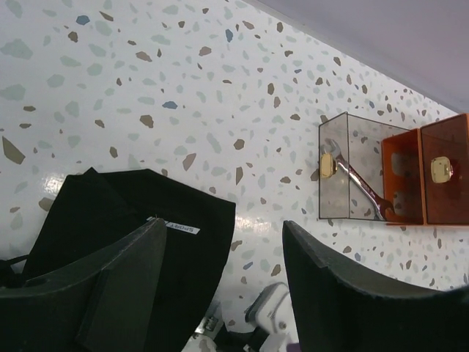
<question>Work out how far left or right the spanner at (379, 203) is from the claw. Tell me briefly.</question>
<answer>For the spanner: 0.261 metres right.</answer>
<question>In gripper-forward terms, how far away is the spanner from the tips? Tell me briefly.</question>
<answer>Something like 0.222 metres.</answer>
